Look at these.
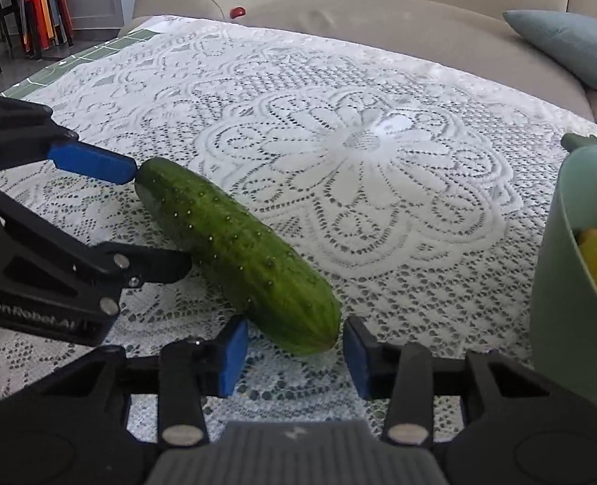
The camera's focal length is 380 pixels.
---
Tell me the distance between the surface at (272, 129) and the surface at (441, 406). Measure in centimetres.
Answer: Approx. 24.8 cm
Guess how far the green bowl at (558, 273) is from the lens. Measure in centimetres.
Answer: Approx. 11.5 cm
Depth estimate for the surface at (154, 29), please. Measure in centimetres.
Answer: Approx. 58.3 cm
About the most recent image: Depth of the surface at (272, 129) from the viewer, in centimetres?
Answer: Approx. 31.2 cm
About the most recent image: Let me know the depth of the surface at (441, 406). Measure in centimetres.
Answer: Approx. 14.4 cm
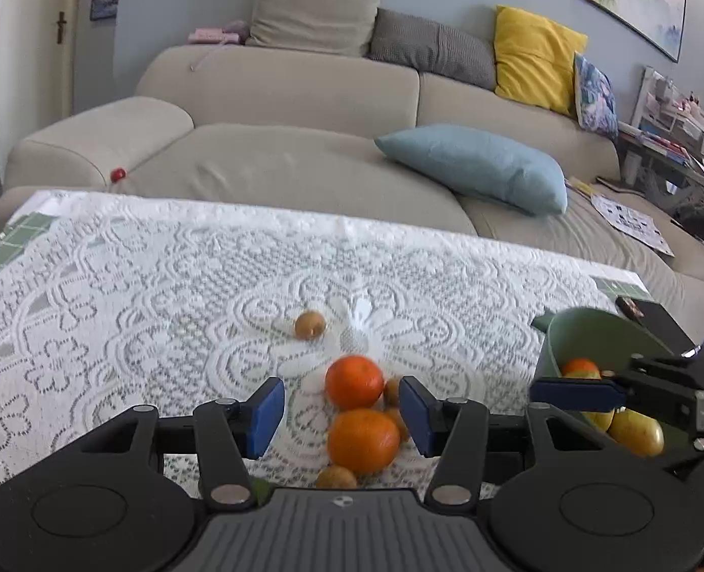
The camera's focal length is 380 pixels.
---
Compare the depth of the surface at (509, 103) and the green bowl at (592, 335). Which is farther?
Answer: The surface at (509, 103)
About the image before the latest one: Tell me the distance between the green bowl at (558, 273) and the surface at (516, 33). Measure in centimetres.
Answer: Approx. 79.9 cm
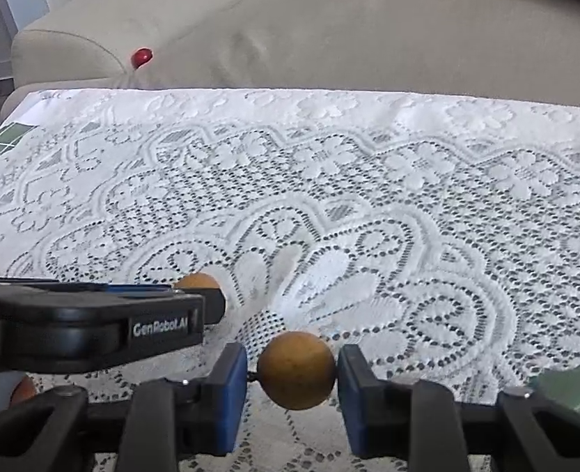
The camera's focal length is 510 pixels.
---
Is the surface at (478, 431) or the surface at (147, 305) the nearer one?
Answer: The surface at (478, 431)
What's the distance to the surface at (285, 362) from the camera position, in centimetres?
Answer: Approx. 13.8 cm
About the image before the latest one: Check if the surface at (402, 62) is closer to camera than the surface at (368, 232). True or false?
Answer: False
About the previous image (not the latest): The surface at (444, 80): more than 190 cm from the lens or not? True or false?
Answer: False
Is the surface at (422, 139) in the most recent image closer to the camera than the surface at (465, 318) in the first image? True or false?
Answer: False
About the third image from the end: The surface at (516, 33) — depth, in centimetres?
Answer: Approx. 64.4 cm
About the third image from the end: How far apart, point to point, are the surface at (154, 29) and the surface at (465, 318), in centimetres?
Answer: Approx. 67.6 cm
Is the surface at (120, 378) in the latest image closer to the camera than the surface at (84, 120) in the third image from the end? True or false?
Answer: True
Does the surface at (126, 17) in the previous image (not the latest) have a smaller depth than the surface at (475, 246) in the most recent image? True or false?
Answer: False
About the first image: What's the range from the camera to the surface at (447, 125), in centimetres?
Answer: Approx. 33.3 cm
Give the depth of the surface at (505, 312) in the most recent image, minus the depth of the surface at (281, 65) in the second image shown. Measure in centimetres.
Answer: -85.0 cm
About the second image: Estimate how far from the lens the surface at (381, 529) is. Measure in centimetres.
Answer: Approx. 5.0 cm
